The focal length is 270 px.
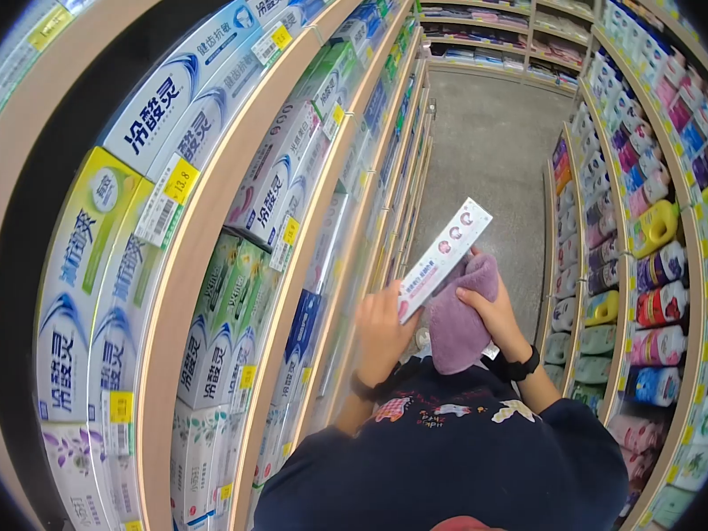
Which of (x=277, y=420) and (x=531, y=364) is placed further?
(x=277, y=420)

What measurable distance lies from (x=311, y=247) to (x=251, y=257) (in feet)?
0.406

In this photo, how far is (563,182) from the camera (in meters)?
1.184

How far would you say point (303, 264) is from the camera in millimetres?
418

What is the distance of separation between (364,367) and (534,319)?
4.689 ft

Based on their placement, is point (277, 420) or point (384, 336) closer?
point (384, 336)

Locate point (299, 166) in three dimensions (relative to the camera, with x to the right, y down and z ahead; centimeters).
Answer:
(-8.2, -14.9, 38.5)

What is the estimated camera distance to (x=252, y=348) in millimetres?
363

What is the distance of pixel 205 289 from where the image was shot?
0.297 m

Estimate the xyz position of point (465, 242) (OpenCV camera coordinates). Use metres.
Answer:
(0.149, -0.030, 0.342)

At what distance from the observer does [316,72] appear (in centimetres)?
39.4

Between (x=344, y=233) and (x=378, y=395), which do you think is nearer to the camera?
(x=378, y=395)

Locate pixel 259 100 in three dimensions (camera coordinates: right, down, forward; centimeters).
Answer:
(-10.5, -18.3, 24.7)

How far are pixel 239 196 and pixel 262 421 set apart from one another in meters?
0.351

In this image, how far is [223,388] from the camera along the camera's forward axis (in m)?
0.314

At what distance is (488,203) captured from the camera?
57.82 inches

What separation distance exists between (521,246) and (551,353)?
688 millimetres

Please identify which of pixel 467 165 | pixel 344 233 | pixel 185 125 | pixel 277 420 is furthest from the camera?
pixel 467 165

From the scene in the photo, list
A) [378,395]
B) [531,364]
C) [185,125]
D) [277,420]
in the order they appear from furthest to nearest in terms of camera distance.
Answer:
[277,420] > [378,395] > [531,364] > [185,125]

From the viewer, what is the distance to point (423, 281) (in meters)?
0.374

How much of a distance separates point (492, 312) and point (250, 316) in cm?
32.9

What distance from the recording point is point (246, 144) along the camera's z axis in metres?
0.252

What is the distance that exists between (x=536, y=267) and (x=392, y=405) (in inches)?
61.04
